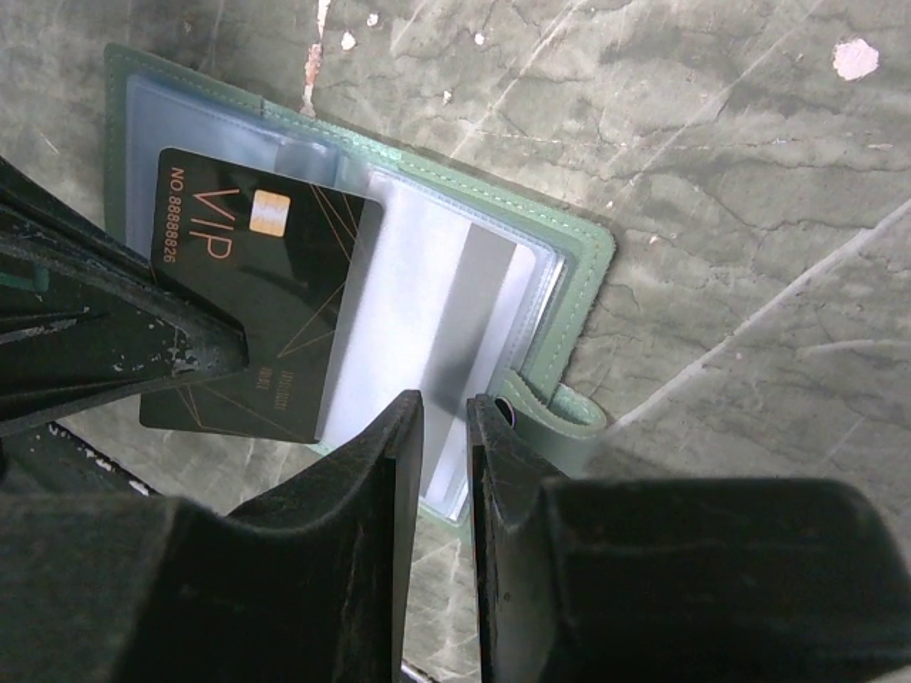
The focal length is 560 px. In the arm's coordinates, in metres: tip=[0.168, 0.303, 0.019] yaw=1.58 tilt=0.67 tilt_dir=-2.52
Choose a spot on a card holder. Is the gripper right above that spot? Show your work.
Card holder: at (473, 285)
Going straight down, the gripper lands at: (468, 387)
Gap right in the picture ≈ 0.001 m
Gap up in the picture ≈ 0.029 m
Picture right, in the arm's axes = (cos(yaw), sin(yaw)) = (cos(1.58), sin(1.58)) = (-0.009, 1.000)
Picture up, in the arm's axes = (-sin(yaw), cos(yaw)) = (-1.000, -0.009)
Move = gap right · picture right + gap up · picture up = 0.001 · (-0.009, 1.000) + 0.029 · (-1.000, -0.009) = (-0.029, 0.001) m
New position = tip + move = (0.168, 0.303) + (-0.029, 0.001) = (0.139, 0.304) m
Distance to move = √((-0.029)² + 0.001²) = 0.029 m
Lined up (within 0.02 m)? 0.029 ≥ 0.02, so no
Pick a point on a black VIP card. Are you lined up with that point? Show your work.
Black VIP card: at (258, 242)
Going straight down, the gripper lands at: (468, 387)
Gap right in the picture ≈ -0.051 m
Gap up in the picture ≈ 0.039 m
Picture right, in the arm's axes = (cos(yaw), sin(yaw)) = (cos(1.58), sin(1.58)) = (-0.009, 1.000)
Picture up, in the arm's axes = (-sin(yaw), cos(yaw)) = (-1.000, -0.009)
Move = gap right · picture right + gap up · picture up = -0.051 · (-0.009, 1.000) + 0.039 · (-1.000, -0.009) = (-0.039, -0.051) m
New position = tip + move = (0.168, 0.303) + (-0.039, -0.051) = (0.129, 0.252) m
Distance to move = √((-0.039)² + (-0.051)²) = 0.064 m
Lined up (within 0.02 m)? 0.064 ≥ 0.02, so no
